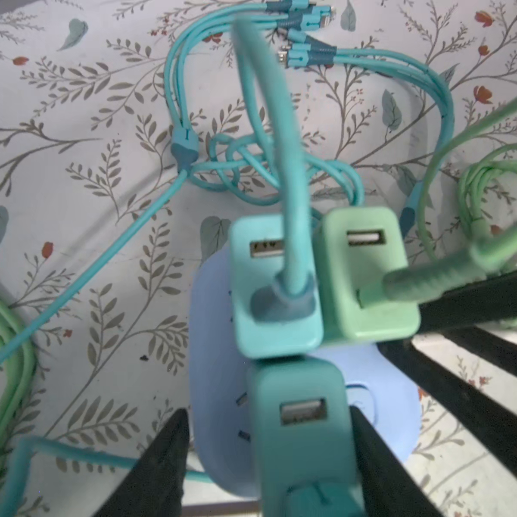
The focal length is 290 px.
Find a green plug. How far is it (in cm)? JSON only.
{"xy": [358, 239], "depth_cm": 8.8}
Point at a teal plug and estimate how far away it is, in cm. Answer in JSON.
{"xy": [278, 331], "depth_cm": 8.0}
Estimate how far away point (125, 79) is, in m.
0.190
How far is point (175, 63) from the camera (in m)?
0.194
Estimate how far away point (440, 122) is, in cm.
20.5
